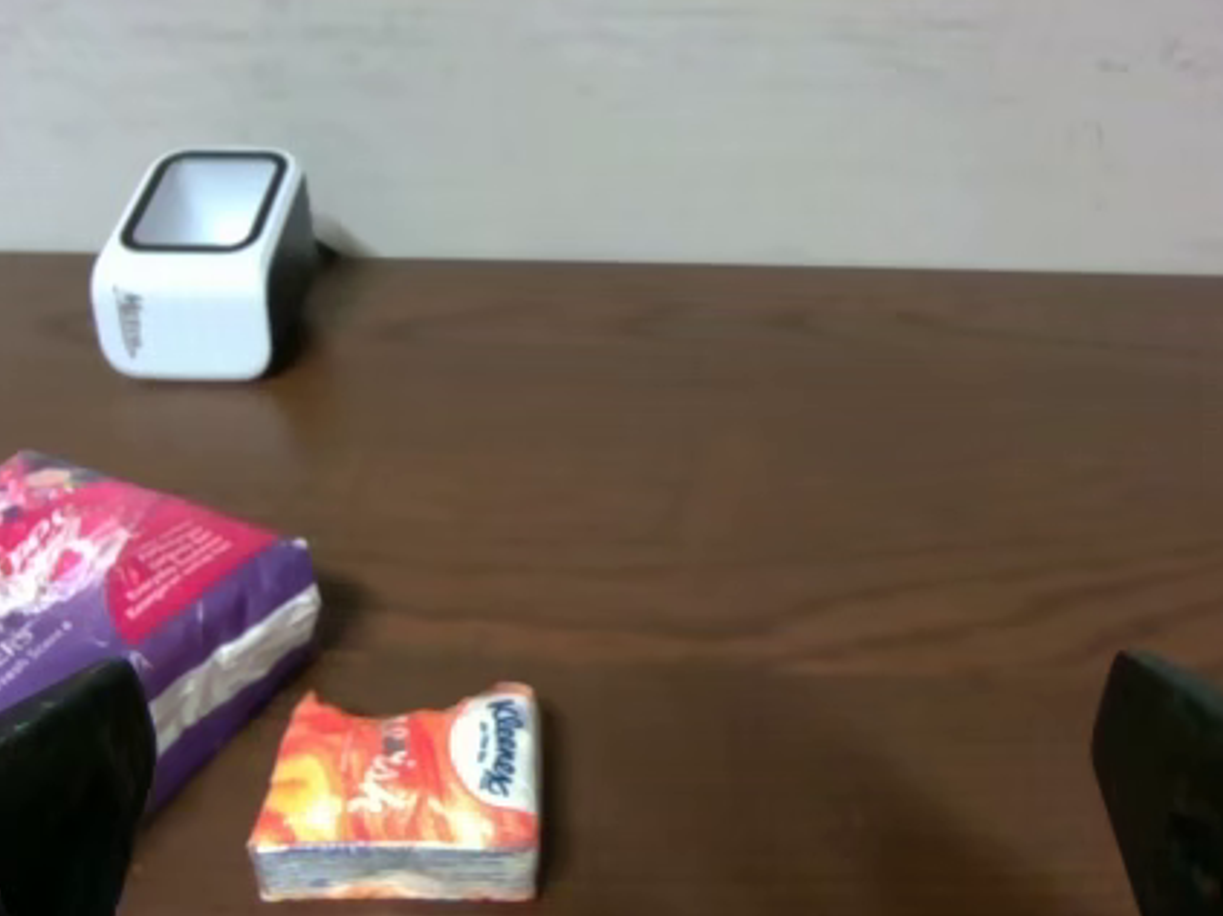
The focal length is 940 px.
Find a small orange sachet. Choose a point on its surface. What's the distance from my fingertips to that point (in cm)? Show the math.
Where the fingertips would meet: pixel (608, 748), depth ≈ 9.5 cm
Small orange sachet: pixel (403, 813), depth ≈ 23.3 cm
Ahead = object depth - fingertip depth = 23.3 - 9.5 = 13.8 cm
Right of the fingertips ≈ -5.1 cm
Down from the fingertips ≈ 6.7 cm
Distance = sqrt(ahead^2 + right^2 + down^2) = sqrt(13.8^2 + (-5.1)^2 + 6.7^2) = 16.2 cm
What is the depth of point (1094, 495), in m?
0.394
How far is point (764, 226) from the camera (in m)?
0.589
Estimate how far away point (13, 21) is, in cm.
53.9
